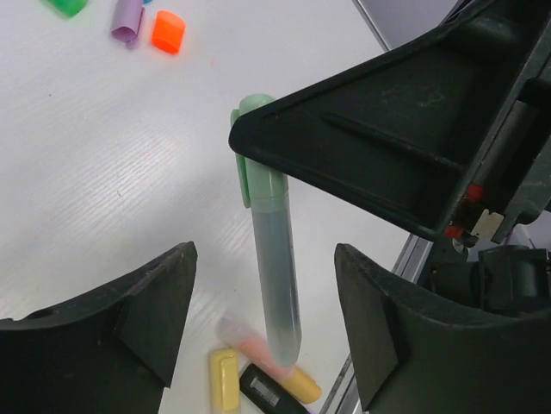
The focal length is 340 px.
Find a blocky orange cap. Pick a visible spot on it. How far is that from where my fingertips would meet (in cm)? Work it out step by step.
Where the fingertips would meet: at (264, 248), depth ≈ 14.9 cm
Blocky orange cap: at (169, 29), depth ≈ 30.7 cm
Forward = object depth − fingertip depth = 30.7 − 14.9 = 15.8 cm
Right of the fingertips ≈ -9.4 cm
Down from the fingertips ≈ -18.3 cm
Straight-line distance = √(forward² + right² + down²) = √(15.8² + (-9.4)² + (-18.3)²) = 25.9 cm
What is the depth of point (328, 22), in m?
0.460
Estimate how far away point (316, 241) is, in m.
0.378
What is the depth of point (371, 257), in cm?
42.4
